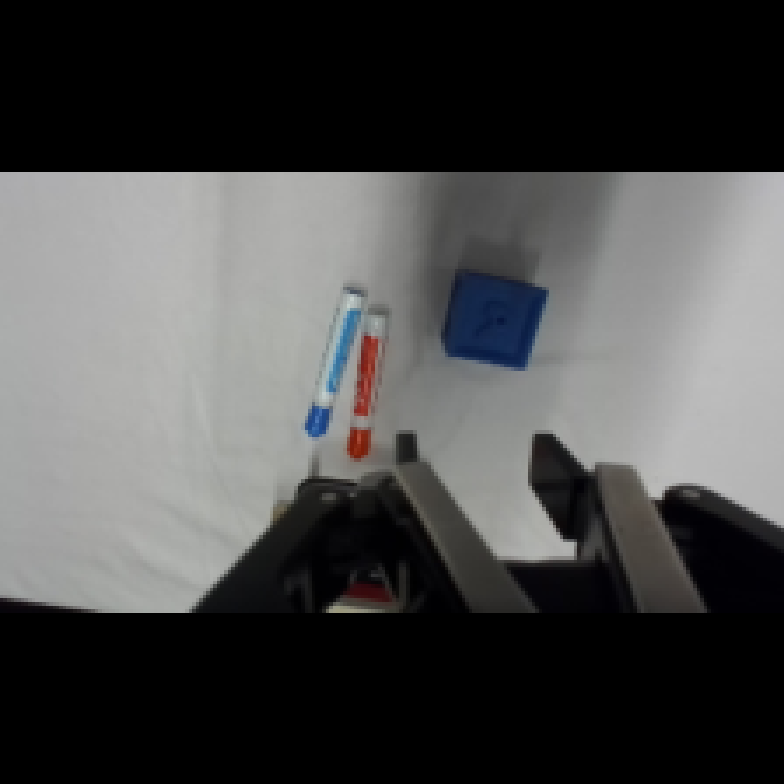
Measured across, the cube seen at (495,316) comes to 5.5cm.
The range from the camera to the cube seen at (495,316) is 26.8cm.
